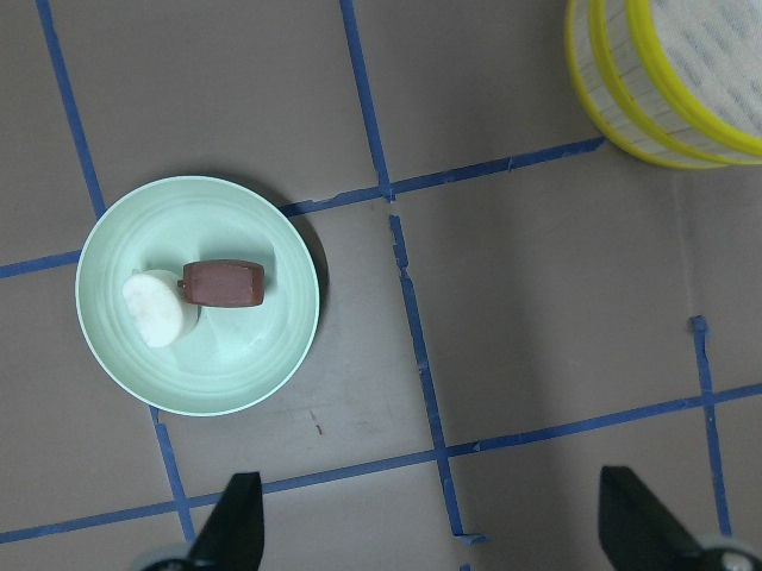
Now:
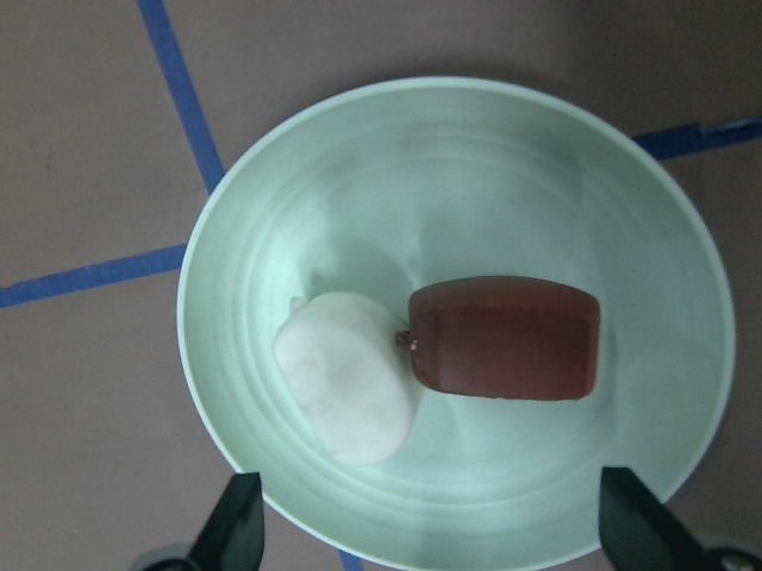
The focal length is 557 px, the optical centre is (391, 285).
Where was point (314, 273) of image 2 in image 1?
[147, 261]
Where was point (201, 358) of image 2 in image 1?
[85, 301]
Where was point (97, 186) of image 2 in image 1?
[40, 218]
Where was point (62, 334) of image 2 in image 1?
[6, 299]
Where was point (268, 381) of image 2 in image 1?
[120, 318]
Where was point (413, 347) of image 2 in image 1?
[184, 286]
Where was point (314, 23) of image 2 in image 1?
[153, 152]
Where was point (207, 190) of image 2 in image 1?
[97, 222]
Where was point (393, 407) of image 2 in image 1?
[175, 314]
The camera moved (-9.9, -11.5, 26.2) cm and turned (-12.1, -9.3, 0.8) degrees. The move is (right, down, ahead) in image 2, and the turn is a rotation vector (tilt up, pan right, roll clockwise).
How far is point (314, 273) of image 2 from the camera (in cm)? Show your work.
In image 1: (147, 261)
Lens distortion: small
Corrected for the turn = (147, 261) rotated by (12.1, 9.3, -0.8) degrees = (242, 148)
Shift in y = 148 − 273 = -125 px
Pixels from centre = 148 − 285 = -137 px
Depth = (focal length × move down − pixels from centre × move ahead) ÷ shift = (557 × (-11.5) − (-137) × 26.2) ÷ (-125) = (-6405.5 − (-3589.4)) ÷ (-125) = -2816.1 ÷ (-125) = 22.5 cm
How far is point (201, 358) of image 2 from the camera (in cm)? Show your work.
In image 1: (85, 301)
Lens distortion: small
Corrected for the turn = (85, 301) rotated by (12.1, 9.3, -0.8) degrees = (190, 189)
Shift in y = 189 − 358 = -169 px
Pixels from centre = 189 − 285 = -96 px
Depth = (focal length × move down − pixels from centre × move ahead) ÷ shift = (557 × (-11.5) − (-96) × 26.2) ÷ (-169) = (-6405.5 − (-2515.2)) ÷ (-169) = -3890.3 ÷ (-169) = 23.0 cm
